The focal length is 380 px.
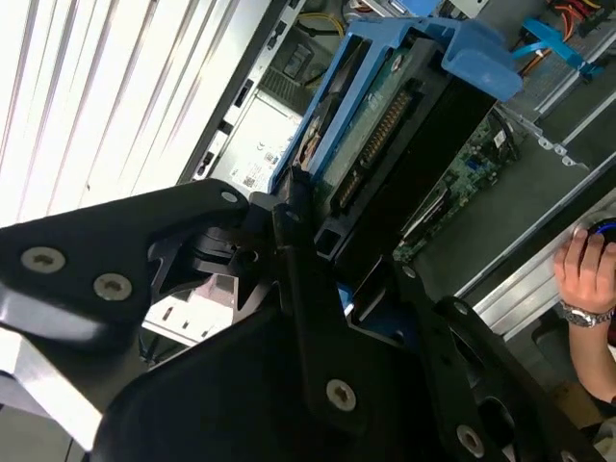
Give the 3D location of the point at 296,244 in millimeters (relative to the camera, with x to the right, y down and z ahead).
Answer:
(-2, 4, 100)

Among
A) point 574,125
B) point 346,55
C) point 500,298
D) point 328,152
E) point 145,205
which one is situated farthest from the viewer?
point 500,298

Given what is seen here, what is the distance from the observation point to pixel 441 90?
0.105m

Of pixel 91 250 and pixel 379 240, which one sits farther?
pixel 379 240

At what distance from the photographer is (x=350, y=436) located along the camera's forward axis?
6.1cm

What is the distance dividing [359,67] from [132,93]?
431 millimetres

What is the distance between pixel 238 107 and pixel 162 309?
0.491m

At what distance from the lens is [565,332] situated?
0.765m

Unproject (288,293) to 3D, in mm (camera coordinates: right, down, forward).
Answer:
(-4, 14, 84)

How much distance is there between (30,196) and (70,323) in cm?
65.3

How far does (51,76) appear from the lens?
1.604 feet

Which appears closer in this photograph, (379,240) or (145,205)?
(145,205)

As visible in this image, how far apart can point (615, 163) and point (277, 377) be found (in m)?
0.425

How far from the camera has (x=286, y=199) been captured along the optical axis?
0.135 meters

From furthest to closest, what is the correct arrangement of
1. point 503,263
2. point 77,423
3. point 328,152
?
point 503,263
point 328,152
point 77,423

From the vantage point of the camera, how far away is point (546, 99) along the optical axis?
0.359 m

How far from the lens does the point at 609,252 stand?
1.763 feet

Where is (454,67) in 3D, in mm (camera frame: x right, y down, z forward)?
(38, -41, 97)

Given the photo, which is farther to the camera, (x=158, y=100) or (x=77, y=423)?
(x=158, y=100)

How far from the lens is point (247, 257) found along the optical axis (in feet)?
0.367

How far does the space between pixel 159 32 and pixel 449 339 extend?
502mm

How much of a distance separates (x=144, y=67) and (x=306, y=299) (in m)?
0.501

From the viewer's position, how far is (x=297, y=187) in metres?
0.145
